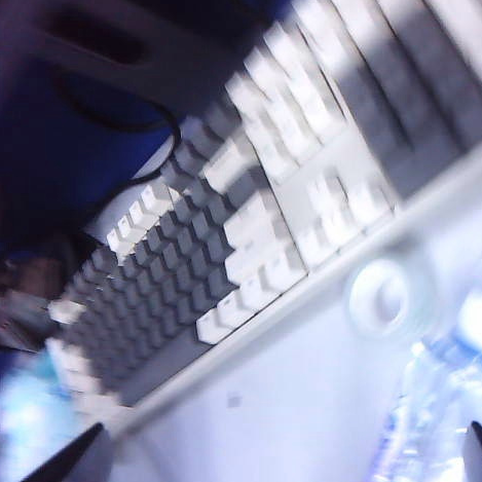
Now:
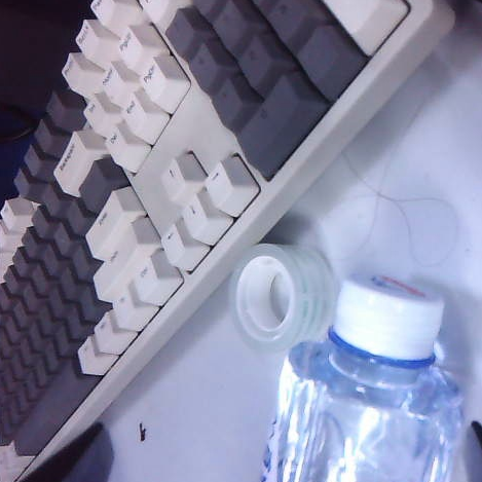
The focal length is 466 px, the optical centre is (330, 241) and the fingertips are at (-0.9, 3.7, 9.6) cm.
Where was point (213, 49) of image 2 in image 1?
[377, 103]
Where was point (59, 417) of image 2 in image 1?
[161, 376]
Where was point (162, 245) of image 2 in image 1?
[296, 242]
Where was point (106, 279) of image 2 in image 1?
[238, 263]
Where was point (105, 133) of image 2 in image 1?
[261, 147]
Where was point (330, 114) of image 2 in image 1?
[468, 169]
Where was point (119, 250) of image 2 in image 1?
[255, 241]
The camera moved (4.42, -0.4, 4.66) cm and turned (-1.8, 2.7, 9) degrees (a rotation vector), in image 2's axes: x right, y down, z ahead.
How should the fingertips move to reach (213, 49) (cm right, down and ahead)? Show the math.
Match in image 1: (377, 103)
Lens distortion: small
Without the rotation = (377, 103) rotated by (1.8, -2.7, -9) degrees = (332, 83)
Shift in x = 332 − 213 = 119 px
Pixels from centre = 332 − 330 = 2 px
Depth = (focal length × move right − pixels from centre × move ahead) / shift = (466 × 4.42 − 2 × 4.66) / 119 = (2059.72 − 9.32) / 119 = 2050.4 / 119 = 17.2 cm
Right of the camera = (x − centre x) × depth / focal length = (213 − 330) × 17.2 / 466 = -4.3 cm
Down from the camera = (y − centre y) × depth / focal length = (49 − 241) × 17.2 / 466 = -7.1 cm
Offset = (right, down, depth) − fingertips = (-4.3, -7.1, 17.2) − (-0.9, 3.7, 9.6) = (-3.4, -10.8, 7.6) cm
Between the fingers? no
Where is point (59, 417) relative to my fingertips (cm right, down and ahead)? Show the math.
Match in image 1: (161, 376)
Lens distortion: small
Without the rotation = (161, 376) rotated by (1.8, -2.7, -9) degrees = (160, 389)
Shift in x = 160 − 59 = 101 px
Pixels from centre = 160 − 330 = -170 px
Depth = (focal length × move right − pixels from centre × move ahead) / shift = (466 × 4.42 − (-170) × 4.66) / 101 = (2059.72 − (-792.2)) / 101 = 2851.92 / 101 = 28.2 cm
Right of the camera = (x − centre x) × depth / focal length = (59 − 330) × 28.2 / 466 = -16.4 cm
Down from the camera = (y − centre y) × depth / focal length = (417 − 241) × 28.2 / 466 = 10.7 cm
Offset = (right, down, depth) − fingertips = (-16.4, 10.7, 28.2) − (-0.9, 3.7, 9.6) = (-15.5, 7.0, 18.6) cm
Between the fingers? no
